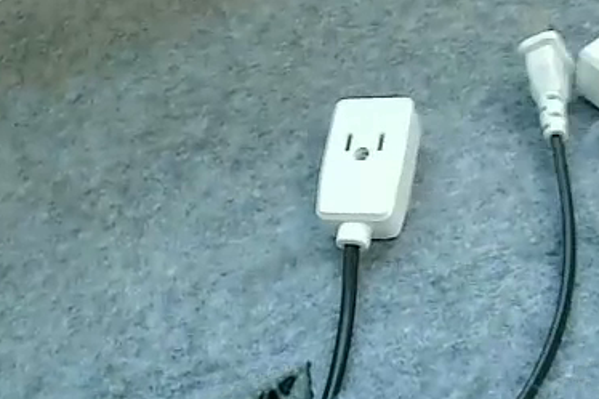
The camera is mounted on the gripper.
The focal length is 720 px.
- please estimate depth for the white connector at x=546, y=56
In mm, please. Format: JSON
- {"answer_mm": 255}
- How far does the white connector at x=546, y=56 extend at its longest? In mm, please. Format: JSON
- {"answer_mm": 36}
